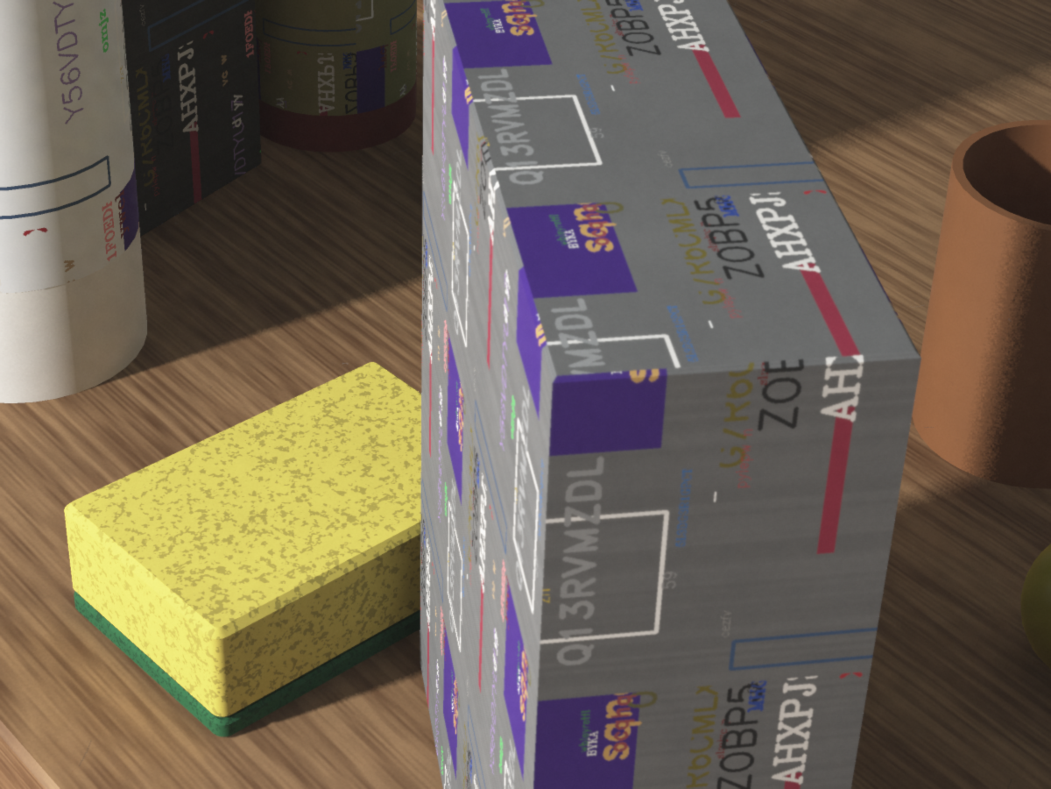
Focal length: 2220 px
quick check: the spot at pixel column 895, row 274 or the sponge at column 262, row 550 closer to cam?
the sponge at column 262, row 550
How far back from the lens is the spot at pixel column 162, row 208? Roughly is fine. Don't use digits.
seventy-six centimetres
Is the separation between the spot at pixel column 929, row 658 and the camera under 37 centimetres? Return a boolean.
false
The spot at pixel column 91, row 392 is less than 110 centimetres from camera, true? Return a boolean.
true
